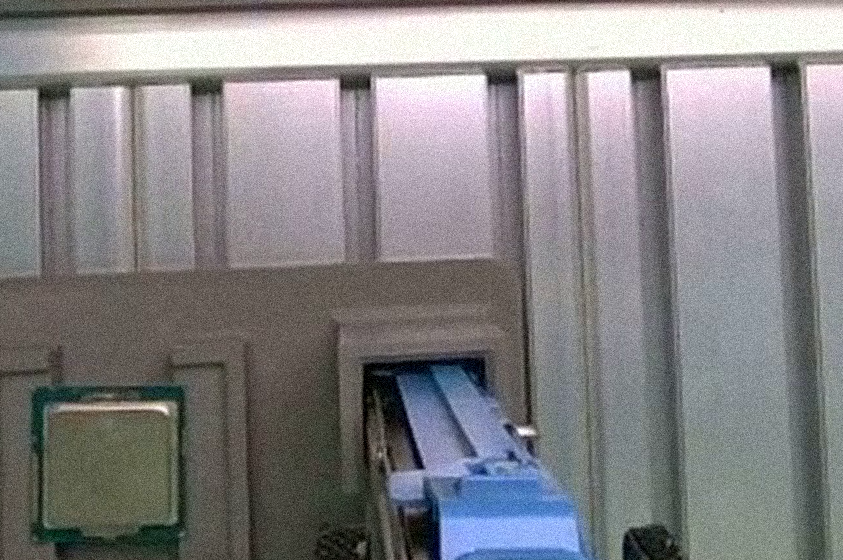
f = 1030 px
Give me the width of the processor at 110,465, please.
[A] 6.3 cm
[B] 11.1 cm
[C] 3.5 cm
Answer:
C
